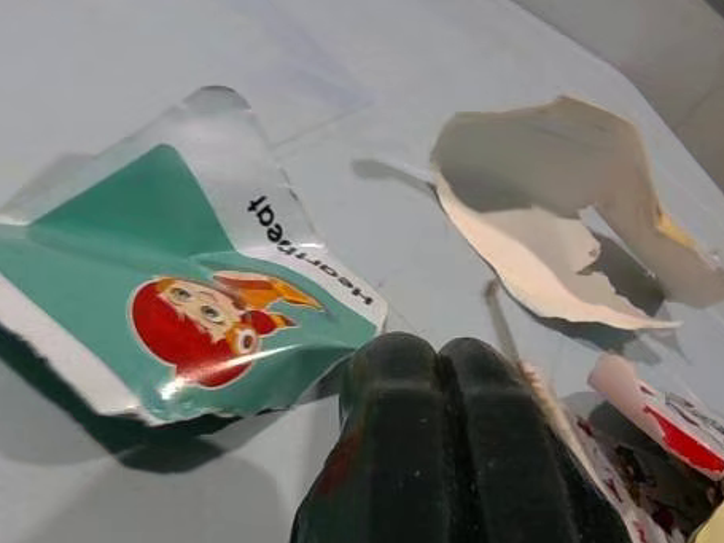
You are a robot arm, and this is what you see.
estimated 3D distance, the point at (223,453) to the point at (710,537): 11 centimetres.
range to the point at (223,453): 12 centimetres.
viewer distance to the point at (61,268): 11 centimetres.
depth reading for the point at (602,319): 24 centimetres.
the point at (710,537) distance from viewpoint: 13 centimetres.
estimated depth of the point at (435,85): 35 centimetres.
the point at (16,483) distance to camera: 10 centimetres.
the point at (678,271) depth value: 25 centimetres.
